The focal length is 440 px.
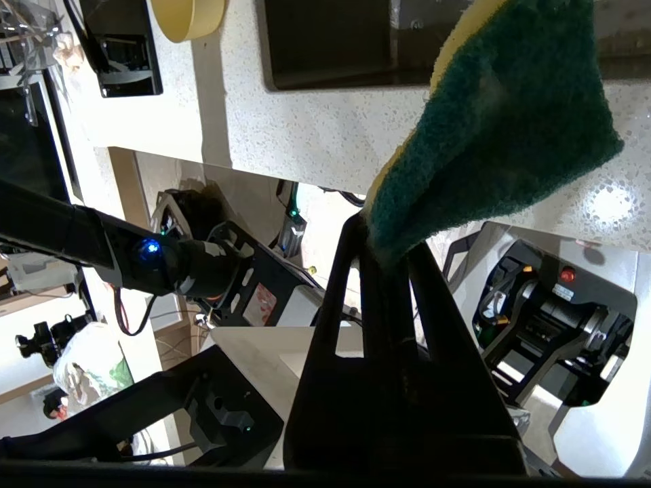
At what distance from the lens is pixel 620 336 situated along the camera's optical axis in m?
0.923

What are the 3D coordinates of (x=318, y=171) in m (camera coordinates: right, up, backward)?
(-0.008, 0.076, -0.464)

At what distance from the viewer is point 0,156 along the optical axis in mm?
1150

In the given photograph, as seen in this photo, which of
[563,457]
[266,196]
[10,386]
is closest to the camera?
[563,457]

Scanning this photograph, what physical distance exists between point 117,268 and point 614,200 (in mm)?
501

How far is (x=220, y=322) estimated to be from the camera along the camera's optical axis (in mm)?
690

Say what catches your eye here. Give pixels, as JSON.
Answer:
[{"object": "green-and-yellow sponge", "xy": [499, 135]}]

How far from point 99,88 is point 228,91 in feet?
1.620

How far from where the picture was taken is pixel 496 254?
3.414ft

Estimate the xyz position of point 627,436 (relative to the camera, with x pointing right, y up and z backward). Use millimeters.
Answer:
(654, -419, -921)

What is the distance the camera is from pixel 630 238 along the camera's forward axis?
0.867 ft

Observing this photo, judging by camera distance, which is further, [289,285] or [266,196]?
[266,196]

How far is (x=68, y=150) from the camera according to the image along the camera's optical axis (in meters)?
1.238

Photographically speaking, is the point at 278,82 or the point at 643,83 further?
the point at 278,82

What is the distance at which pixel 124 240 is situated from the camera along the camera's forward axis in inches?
21.08

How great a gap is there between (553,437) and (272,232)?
1.444 meters

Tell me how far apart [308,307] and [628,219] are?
1.298ft

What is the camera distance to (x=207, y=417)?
1.024 feet
